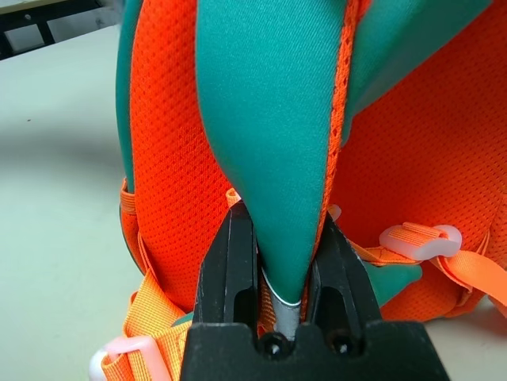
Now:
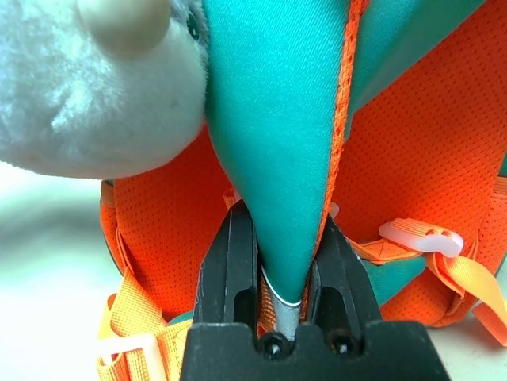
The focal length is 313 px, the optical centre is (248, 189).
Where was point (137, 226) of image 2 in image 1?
[156, 227]
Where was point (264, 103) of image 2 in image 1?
moved
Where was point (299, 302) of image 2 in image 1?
moved
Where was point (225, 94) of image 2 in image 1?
moved
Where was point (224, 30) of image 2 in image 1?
moved
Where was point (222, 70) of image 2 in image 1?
moved
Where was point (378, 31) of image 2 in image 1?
moved
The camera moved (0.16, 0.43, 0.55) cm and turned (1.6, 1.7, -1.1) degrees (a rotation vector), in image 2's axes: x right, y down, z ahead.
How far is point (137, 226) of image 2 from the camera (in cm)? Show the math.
Same point in image 1: (156, 227)
Lens distortion: small
Without the rotation = (156, 227) rotated by (-1.6, -1.7, 1.1) degrees = (145, 234)
Parallax in x = 145 - 137 = 8 px, too small to triangulate
Depth: about 14.4 cm
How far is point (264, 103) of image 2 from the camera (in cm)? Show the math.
Same point in image 1: it moved, so can't triangulate
Depth: about 7.4 cm
